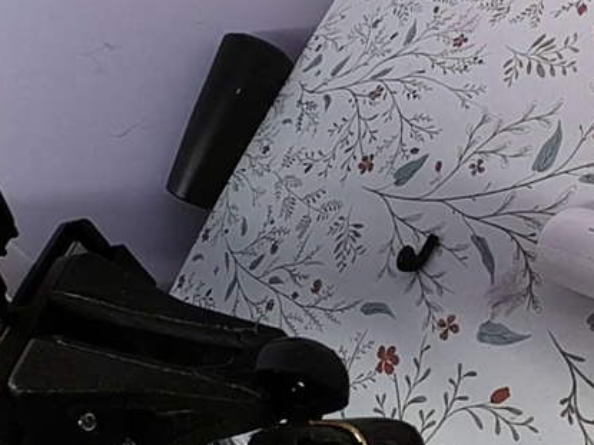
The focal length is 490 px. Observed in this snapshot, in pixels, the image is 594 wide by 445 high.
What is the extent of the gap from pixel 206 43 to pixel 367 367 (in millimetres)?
475

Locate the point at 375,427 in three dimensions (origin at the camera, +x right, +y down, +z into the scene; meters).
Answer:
(0.018, 0.048, 0.106)

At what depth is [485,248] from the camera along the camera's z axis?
0.871ft

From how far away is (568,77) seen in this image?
0.856 feet

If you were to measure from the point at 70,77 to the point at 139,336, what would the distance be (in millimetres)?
501

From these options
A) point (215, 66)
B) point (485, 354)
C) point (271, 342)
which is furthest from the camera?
point (215, 66)

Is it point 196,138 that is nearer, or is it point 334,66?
point 334,66

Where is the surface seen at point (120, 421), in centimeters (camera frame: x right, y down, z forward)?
(-6.0, 6.6, 14.8)

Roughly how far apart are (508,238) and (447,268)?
4.3cm

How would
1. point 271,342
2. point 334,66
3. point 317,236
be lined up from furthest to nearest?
point 334,66 > point 317,236 > point 271,342

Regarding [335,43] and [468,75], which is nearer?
[468,75]

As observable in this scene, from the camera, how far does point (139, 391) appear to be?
123 mm

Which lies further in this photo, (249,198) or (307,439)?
(249,198)

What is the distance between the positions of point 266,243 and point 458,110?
0.704ft

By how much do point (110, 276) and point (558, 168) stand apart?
0.762 feet

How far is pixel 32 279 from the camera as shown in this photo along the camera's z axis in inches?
6.43

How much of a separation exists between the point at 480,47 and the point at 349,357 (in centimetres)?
24.5

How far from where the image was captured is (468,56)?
1.120ft

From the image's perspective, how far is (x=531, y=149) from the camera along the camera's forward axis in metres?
0.265

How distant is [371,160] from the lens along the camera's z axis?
1.255ft

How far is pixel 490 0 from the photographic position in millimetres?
347

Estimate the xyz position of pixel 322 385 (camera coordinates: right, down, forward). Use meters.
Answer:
(0.006, 0.038, 0.108)

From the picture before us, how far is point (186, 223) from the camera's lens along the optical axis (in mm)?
659
